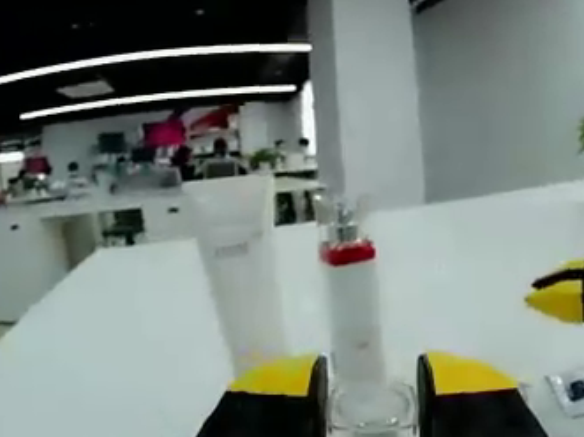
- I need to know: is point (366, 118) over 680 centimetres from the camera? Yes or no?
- No
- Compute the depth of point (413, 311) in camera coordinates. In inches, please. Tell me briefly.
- The estimated depth of point (413, 311) from the camera is 17.0 inches.
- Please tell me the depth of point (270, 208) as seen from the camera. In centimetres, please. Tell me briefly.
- Measured from the camera, point (270, 208) is 25.6 centimetres away.
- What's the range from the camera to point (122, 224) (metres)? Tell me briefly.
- The camera is separated from point (122, 224) by 3.013 metres.
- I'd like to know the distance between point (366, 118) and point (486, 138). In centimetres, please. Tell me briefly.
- Going straight from point (366, 118) to point (486, 138) covers 123.7 centimetres.
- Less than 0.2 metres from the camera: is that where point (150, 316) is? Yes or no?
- No
